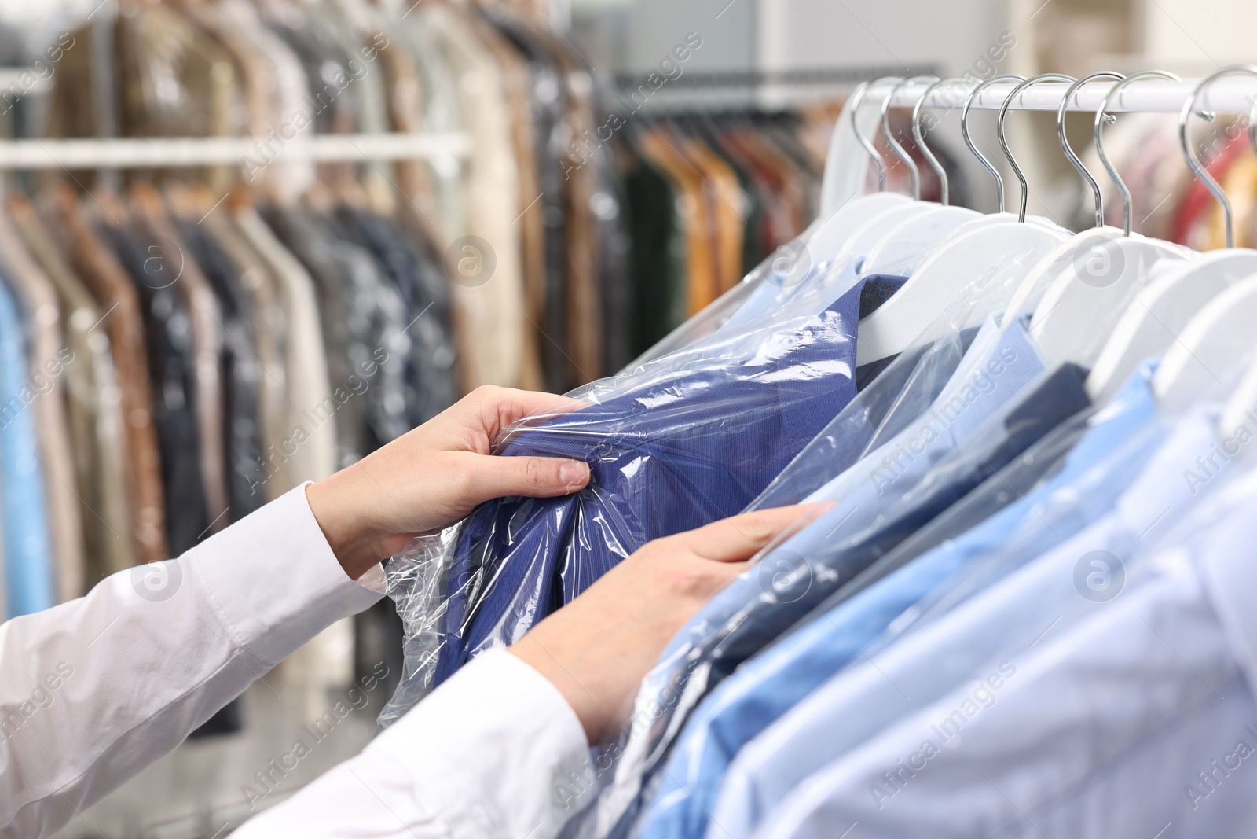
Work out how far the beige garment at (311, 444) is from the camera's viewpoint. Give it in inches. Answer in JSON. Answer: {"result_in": 89.5}
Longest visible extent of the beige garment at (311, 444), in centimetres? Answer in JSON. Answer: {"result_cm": 73.2}
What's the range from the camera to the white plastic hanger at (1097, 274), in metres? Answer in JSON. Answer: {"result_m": 1.164}
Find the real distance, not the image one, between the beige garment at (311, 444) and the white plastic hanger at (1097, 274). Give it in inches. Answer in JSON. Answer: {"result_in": 54.1}
